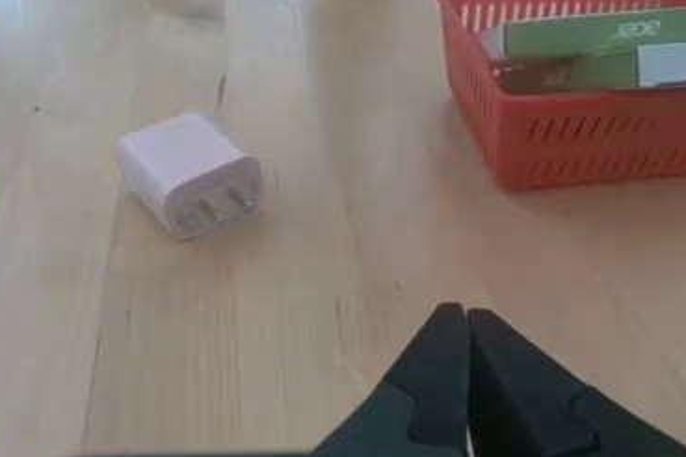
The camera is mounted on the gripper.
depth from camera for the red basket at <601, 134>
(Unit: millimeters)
That's 253 millimeters.
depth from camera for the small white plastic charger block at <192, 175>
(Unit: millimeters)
That's 226 millimeters.
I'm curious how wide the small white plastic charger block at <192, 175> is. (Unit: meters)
About 0.044 meters.
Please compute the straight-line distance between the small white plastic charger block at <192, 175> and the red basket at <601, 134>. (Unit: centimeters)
Around 16.5 centimeters, point to point.
